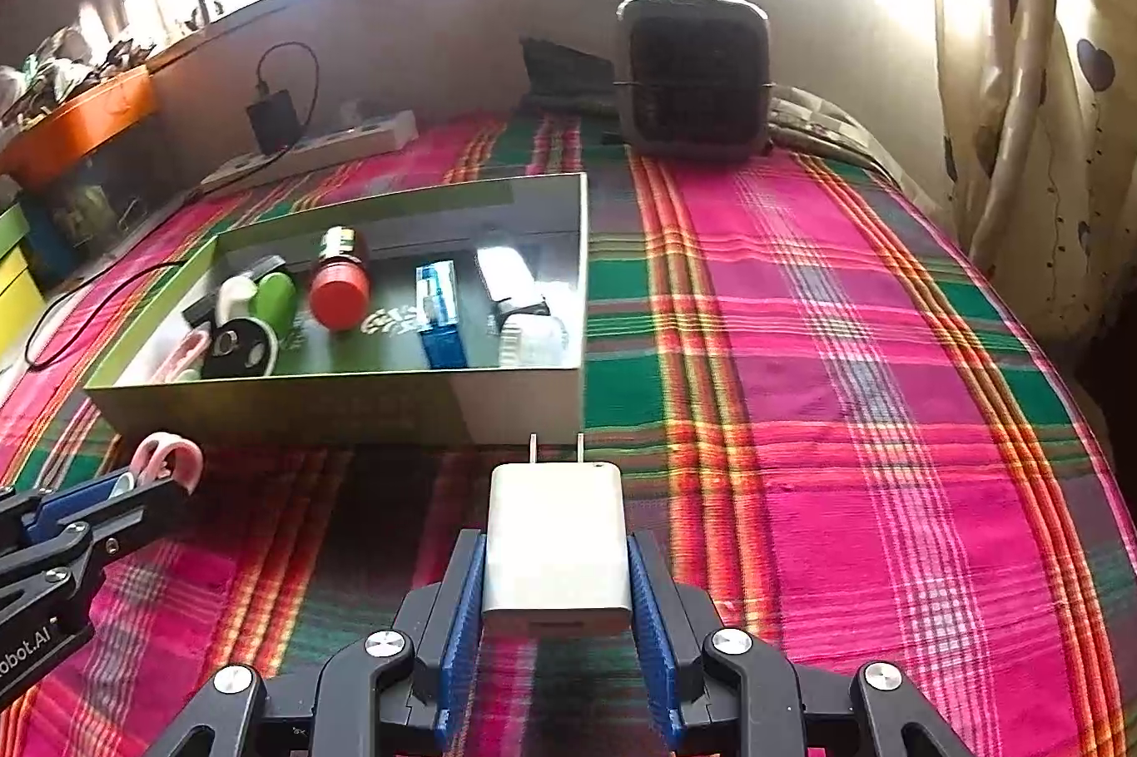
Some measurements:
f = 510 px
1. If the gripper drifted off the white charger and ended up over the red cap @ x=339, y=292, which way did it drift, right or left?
Left
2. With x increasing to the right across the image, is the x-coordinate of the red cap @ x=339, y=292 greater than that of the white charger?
No
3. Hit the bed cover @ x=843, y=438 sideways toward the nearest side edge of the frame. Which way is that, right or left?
Right
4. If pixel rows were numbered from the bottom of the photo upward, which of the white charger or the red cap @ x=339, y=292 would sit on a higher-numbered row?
The red cap
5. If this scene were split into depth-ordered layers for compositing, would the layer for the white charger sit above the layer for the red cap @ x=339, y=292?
Yes
